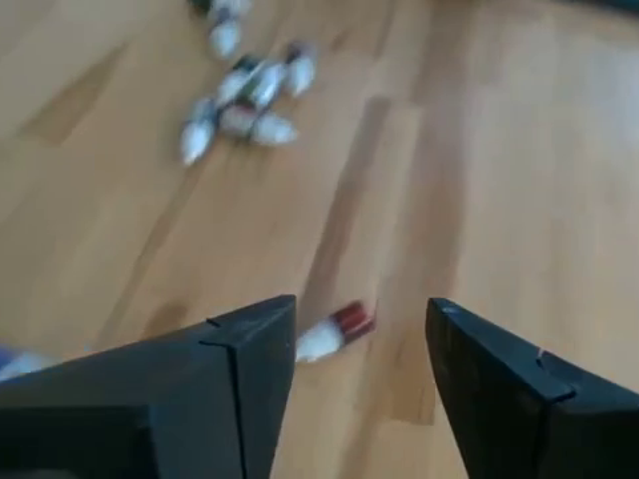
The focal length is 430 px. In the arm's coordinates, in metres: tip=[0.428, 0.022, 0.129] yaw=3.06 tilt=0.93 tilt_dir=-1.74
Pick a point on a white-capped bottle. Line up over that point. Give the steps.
White-capped bottle: pixel (252, 124)
Spot straight below the gripper: (319, 413)
Offset right in the picture ~ -0.049 m
Offset up in the picture ~ 0.177 m
Picture right, in the arm's axes = (cos(yaw), sin(yaw)) = (cos(3.06), sin(3.06)) = (-0.997, 0.082)
Picture up, in the arm's axes = (-sin(yaw), cos(yaw)) = (-0.082, -0.997)
Move = offset right * picture right + offset up * picture up = -0.049 * (-0.997, 0.082) + 0.177 * (-0.082, -0.997) = (0.034, -0.180) m
Goal = tip + move = (0.428, 0.022) + (0.034, -0.180) = (0.462, -0.158) m
Length of the move = sqrt(0.034**2 + (-0.180)**2) = 0.183 m
Lined up before the move (within 0.02 m)? 0.183 >= 0.02, so no
